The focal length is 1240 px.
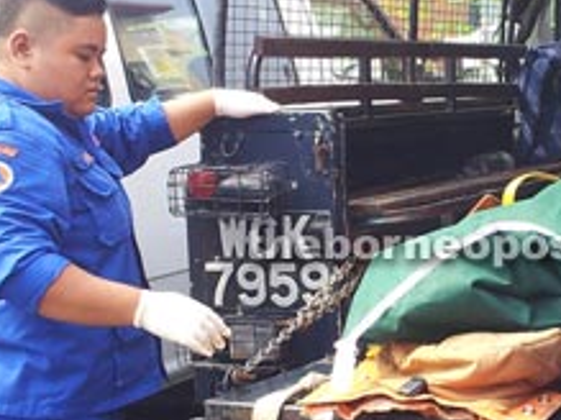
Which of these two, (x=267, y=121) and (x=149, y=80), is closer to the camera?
(x=267, y=121)

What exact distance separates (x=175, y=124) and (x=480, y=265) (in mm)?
1010

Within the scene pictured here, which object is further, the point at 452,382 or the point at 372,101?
the point at 372,101

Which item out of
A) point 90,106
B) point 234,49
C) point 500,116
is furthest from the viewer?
point 500,116

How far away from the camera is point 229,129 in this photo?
322 cm

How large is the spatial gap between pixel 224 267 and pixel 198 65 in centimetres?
204

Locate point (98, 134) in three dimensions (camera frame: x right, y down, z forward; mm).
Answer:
(-456, -192, 3302)

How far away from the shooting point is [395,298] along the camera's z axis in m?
2.69

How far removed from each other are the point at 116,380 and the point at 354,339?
1.84 ft

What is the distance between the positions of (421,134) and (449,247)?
1.27 meters

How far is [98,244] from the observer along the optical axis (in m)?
2.94

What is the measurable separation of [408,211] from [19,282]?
1.06 meters

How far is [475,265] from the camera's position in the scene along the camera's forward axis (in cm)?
264

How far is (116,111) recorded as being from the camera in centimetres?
335

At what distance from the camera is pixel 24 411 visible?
2.77 metres

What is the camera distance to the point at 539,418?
2436 millimetres

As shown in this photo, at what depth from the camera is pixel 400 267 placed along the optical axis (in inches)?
111

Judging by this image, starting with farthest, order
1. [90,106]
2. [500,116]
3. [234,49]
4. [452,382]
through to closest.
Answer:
1. [500,116]
2. [234,49]
3. [90,106]
4. [452,382]

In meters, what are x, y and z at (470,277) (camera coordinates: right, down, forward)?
(0.40, 0.14, 2.59)

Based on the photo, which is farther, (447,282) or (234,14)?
(234,14)

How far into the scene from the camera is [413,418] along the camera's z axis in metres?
2.54

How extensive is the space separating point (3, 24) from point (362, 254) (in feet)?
3.29

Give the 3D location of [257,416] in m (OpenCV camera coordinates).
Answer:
(-0.05, 0.43, 2.64)
